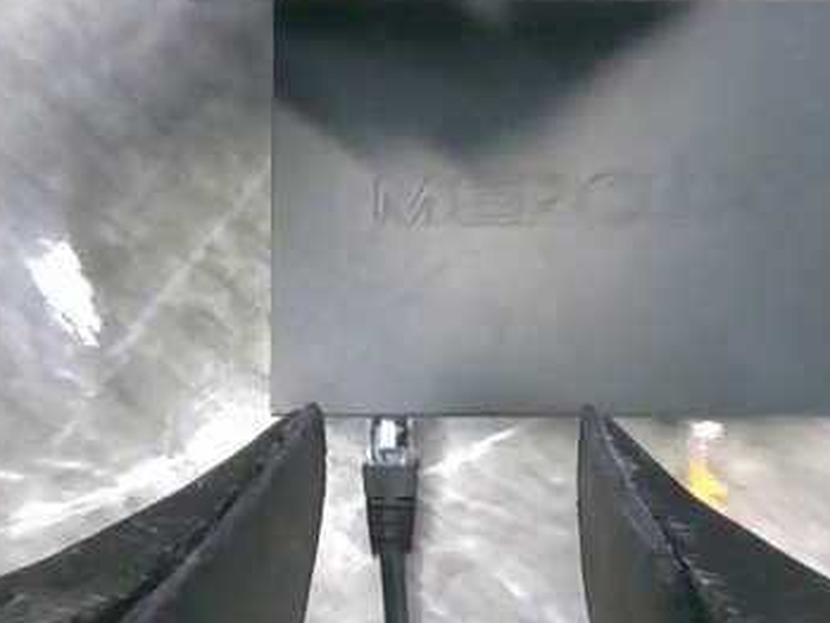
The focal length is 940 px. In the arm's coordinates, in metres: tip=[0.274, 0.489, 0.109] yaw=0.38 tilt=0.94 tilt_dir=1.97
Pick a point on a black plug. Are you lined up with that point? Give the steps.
Black plug: pixel (391, 457)
Where the gripper would land if lowered straight down: (466, 418)
Error right in the picture: about -0.018 m
Error up in the picture: about -0.010 m
Picture right, in the arm's axes = (cos(yaw), sin(yaw)) = (cos(0.38), sin(0.38)) = (0.929, 0.371)
Picture up, in the arm's axes = (-sin(yaw), cos(yaw)) = (-0.371, 0.929)
Move = error right * picture right + error up * picture up = -0.018 * (0.929, 0.371) + (-0.010) * (-0.371, 0.929) = (-0.013, -0.016) m
Goal = tip + move = (0.274, 0.489) + (-0.013, -0.016) = (0.261, 0.473) m
Distance to move = sqrt((-0.013)^2 + (-0.016)^2) = 0.021 m
Lined up (within 0.02 m)? 0.021 >= 0.02, so no
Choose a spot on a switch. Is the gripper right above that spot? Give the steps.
Switch: pixel (605, 208)
Where the gripper would land if lowered straight down: (466, 418)
Error right in the picture: about 0.032 m
Error up in the picture: about 0.048 m
Picture right, in the arm's axes = (cos(yaw), sin(yaw)) = (cos(0.38), sin(0.38)) = (0.929, 0.371)
Picture up, in the arm's axes = (-sin(yaw), cos(yaw)) = (-0.371, 0.929)
Move = error right * picture right + error up * picture up = 0.032 * (0.929, 0.371) + 0.048 * (-0.371, 0.929) = (0.012, 0.056) m
Goal = tip + move = (0.274, 0.489) + (0.012, 0.056) = (0.286, 0.545) m
Distance to move = sqrt(0.012^2 + 0.056^2) = 0.057 m
Lined up (within 0.02 m)? 0.057 >= 0.02, so no
